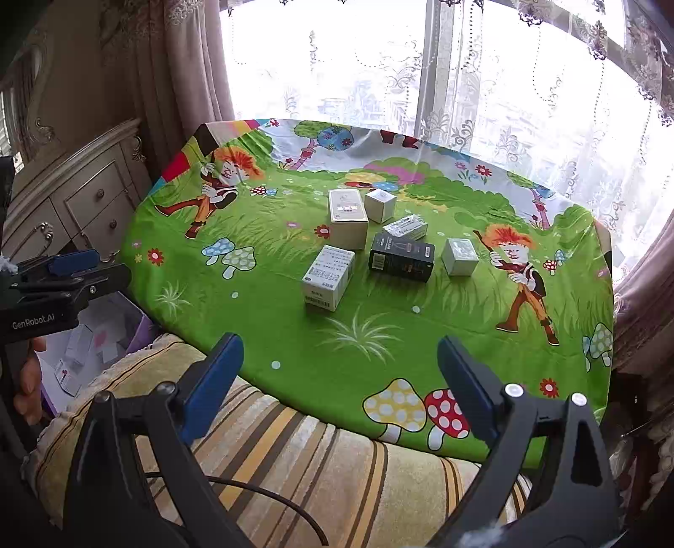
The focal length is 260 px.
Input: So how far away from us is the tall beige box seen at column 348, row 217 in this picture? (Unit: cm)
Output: 35.3 cm
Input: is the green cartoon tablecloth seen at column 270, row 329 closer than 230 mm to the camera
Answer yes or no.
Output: no
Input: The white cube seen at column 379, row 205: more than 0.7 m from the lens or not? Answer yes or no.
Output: no
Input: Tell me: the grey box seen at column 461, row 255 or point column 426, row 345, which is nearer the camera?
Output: point column 426, row 345
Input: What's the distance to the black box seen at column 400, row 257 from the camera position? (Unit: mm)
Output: 321 mm
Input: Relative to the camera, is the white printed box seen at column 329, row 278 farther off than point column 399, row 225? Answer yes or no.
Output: no
